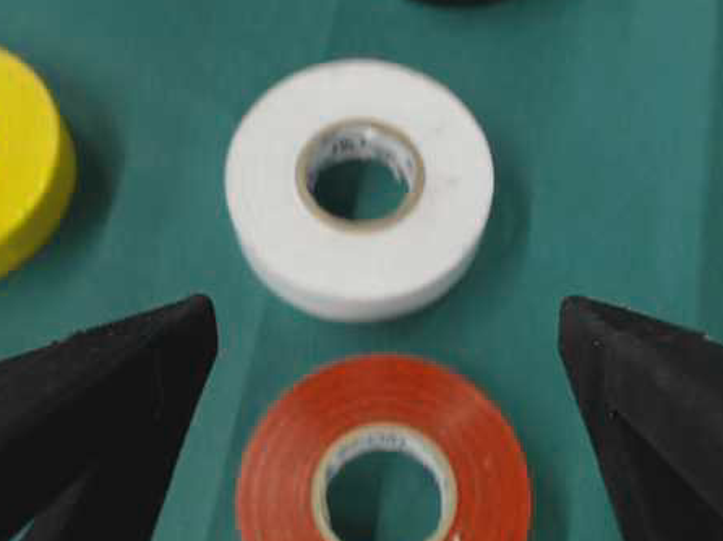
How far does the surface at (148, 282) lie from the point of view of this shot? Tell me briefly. 30.2 centimeters.
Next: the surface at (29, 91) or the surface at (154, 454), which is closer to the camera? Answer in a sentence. It's the surface at (154, 454).
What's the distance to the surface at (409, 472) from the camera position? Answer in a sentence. The camera is 28.1 centimeters from the surface at (409, 472).
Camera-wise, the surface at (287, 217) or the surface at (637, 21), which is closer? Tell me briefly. Going with the surface at (287, 217).
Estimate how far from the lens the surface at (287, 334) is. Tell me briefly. Looks like 29.6 centimeters.
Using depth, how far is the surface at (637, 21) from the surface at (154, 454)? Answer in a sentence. My estimate is 25.5 centimeters.
